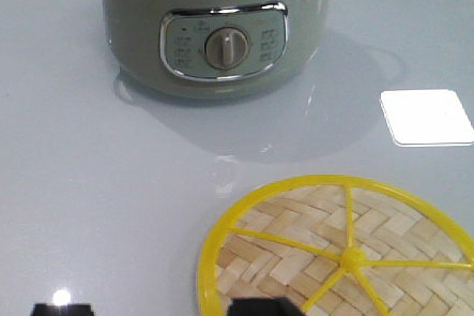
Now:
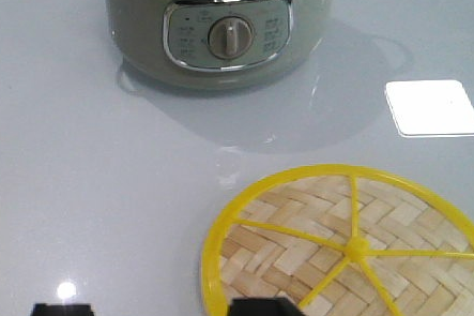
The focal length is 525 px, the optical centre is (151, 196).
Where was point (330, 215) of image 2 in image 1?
[325, 225]
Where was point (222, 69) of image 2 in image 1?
[218, 78]
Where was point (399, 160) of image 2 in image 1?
[394, 170]
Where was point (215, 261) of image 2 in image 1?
[211, 271]
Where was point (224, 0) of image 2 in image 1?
[220, 11]
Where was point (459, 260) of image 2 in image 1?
[453, 271]
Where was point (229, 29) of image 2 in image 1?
[225, 39]
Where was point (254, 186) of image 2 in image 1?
[250, 196]
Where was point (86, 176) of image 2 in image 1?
[82, 184]
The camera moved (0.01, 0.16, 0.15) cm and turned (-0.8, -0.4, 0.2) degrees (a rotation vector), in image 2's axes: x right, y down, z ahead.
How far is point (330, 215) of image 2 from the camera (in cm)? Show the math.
Same point in image 1: (325, 225)
Lens distortion: small
Corrected for the turn = (325, 225) rotated by (0.8, 0.4, -0.2) degrees = (329, 217)
Shift in y = 217 − 215 = 2 px, too small to triangulate
Depth by eye ≈ 41.7 cm
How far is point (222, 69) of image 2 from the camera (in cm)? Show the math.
Same point in image 1: (218, 78)
Lens distortion: small
Corrected for the turn = (218, 78) rotated by (0.8, 0.4, -0.2) degrees = (222, 70)
Shift in y = 70 − 69 = 1 px, too small to triangulate
Depth by eye ≈ 51.3 cm
